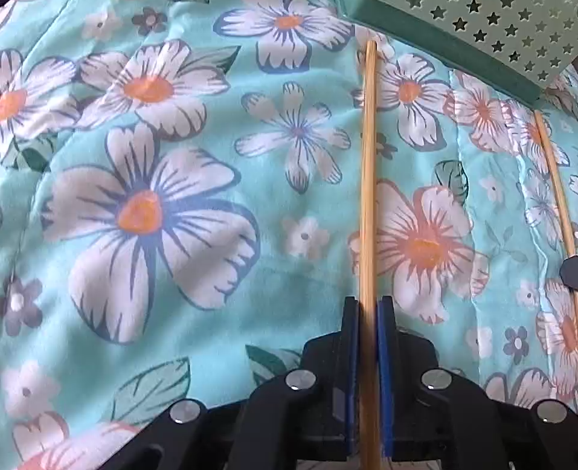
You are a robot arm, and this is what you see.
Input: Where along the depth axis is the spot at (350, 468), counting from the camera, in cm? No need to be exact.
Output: 10 centimetres or so.
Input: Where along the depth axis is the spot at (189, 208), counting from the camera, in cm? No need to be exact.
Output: 12 centimetres or so.
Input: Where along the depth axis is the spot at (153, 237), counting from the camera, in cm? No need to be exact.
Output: 11 centimetres or so.
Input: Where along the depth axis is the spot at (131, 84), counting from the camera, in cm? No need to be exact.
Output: 13 centimetres or so.
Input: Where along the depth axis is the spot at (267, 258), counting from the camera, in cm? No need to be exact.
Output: 12 centimetres or so.
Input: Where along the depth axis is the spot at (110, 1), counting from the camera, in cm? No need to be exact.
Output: 14 centimetres or so.
